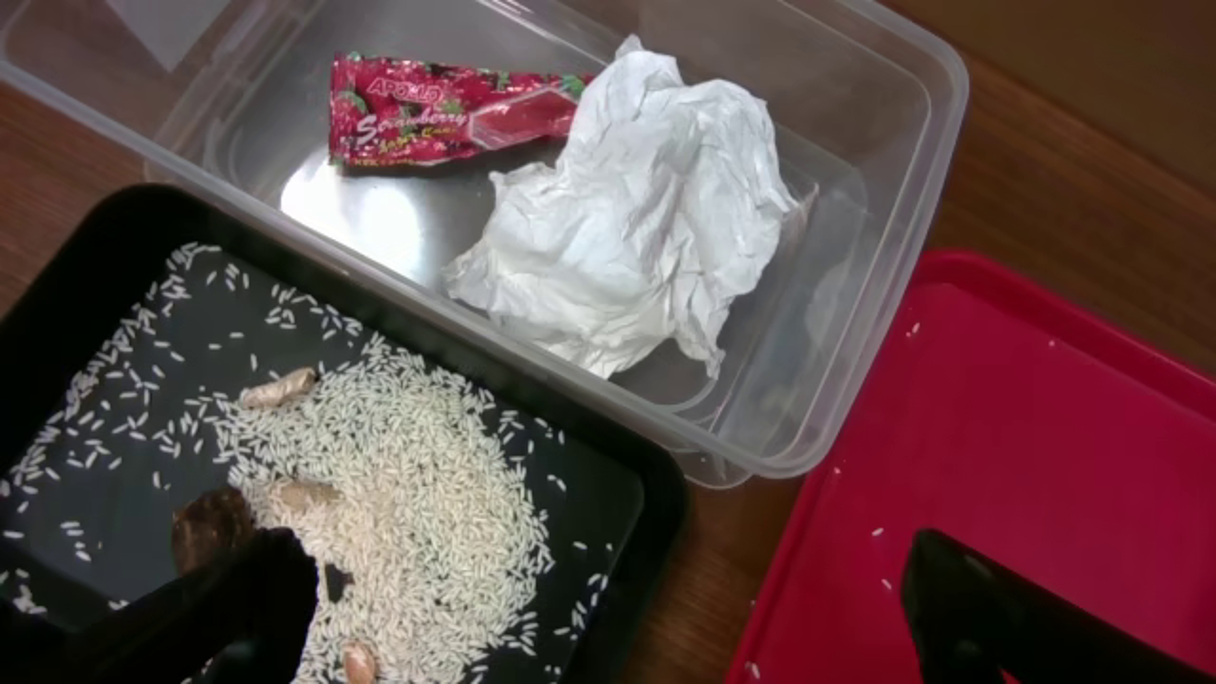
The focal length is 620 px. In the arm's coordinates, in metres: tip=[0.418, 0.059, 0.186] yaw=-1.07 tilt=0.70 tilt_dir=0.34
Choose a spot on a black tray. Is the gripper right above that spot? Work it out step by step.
Black tray: at (618, 510)
Where the gripper would land: (550, 512)
Offset right in the image: about 0.032 m
Offset up in the image: about 0.002 m
Image right, in the arm's axes = (cos(yaw), sin(yaw)) = (cos(-1.07), sin(-1.07)) = (0.480, -0.877)
Image up, in the arm's axes = (-sin(yaw), cos(yaw)) = (0.877, 0.480)
Move = offset right * image right + offset up * image up = 0.032 * (0.480, -0.877) + 0.002 * (0.877, 0.480) = (0.017, -0.027) m
New position = tip + move = (0.418, 0.059) + (0.017, -0.027) = (0.435, 0.032) m
Distance to move = sqrt(0.017^2 + (-0.027)^2) = 0.032 m
Lined up (within 0.02 m)? 0.032 >= 0.02, so no
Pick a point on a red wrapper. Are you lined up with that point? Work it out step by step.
Red wrapper: at (420, 113)
Where the gripper would land: (550, 512)
Offset right in the image: about -0.069 m
Offset up in the image: about 0.189 m
Image right, in the arm's axes = (cos(yaw), sin(yaw)) = (cos(-1.07), sin(-1.07)) = (0.480, -0.877)
Image up, in the arm's axes = (-sin(yaw), cos(yaw)) = (0.877, 0.480)
Move = offset right * image right + offset up * image up = -0.069 * (0.480, -0.877) + 0.189 * (0.877, 0.480) = (0.133, 0.151) m
New position = tip + move = (0.418, 0.059) + (0.133, 0.151) = (0.551, 0.210) m
Distance to move = sqrt(0.133^2 + 0.151^2) = 0.201 m
Lined up (within 0.02 m)? 0.201 >= 0.02, so no
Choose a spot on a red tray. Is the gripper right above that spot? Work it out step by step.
Red tray: at (1028, 439)
Where the gripper would land: (550, 512)
Offset right in the image: about 0.249 m
Offset up in the image: about 0.036 m
Image right, in the arm's axes = (cos(yaw), sin(yaw)) = (cos(-1.07), sin(-1.07)) = (0.480, -0.877)
Image up, in the arm's axes = (-sin(yaw), cos(yaw)) = (0.877, 0.480)
Move = offset right * image right + offset up * image up = 0.249 * (0.480, -0.877) + 0.036 * (0.877, 0.480) = (0.151, -0.201) m
New position = tip + move = (0.418, 0.059) + (0.151, -0.201) = (0.569, -0.142) m
Distance to move = sqrt(0.151^2 + (-0.201)^2) = 0.251 m
Lined up (within 0.02 m)? 0.251 >= 0.02, so no
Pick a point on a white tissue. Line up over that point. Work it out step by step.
White tissue: at (627, 244)
Where the gripper would land: (550, 512)
Offset right in the image: about 0.028 m
Offset up in the image: about 0.114 m
Image right, in the arm's axes = (cos(yaw), sin(yaw)) = (cos(-1.07), sin(-1.07)) = (0.480, -0.877)
Image up, in the arm's axes = (-sin(yaw), cos(yaw)) = (0.877, 0.480)
Move = offset right * image right + offset up * image up = 0.028 * (0.480, -0.877) + 0.114 * (0.877, 0.480) = (0.113, 0.030) m
New position = tip + move = (0.418, 0.059) + (0.113, 0.030) = (0.531, 0.089) m
Distance to move = sqrt(0.113^2 + 0.030^2) = 0.117 m
Lined up before moving (within 0.02 m)? 0.117 >= 0.02, so no
